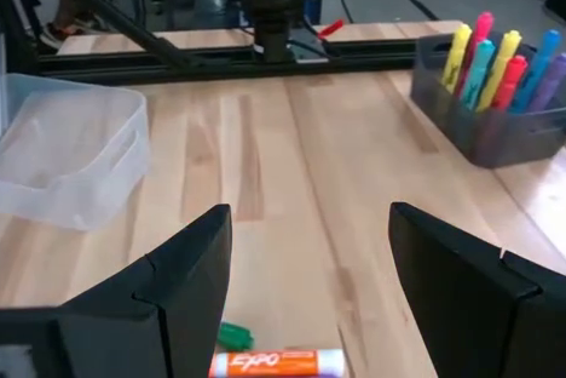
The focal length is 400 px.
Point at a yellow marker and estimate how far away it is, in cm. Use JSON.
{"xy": [462, 33], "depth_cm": 46.5}
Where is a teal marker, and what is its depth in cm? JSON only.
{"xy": [484, 50], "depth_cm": 43.0}
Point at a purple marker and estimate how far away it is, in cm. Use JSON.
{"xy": [562, 63], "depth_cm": 40.8}
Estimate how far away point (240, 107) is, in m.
0.55
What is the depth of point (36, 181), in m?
0.43
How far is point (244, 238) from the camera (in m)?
0.38
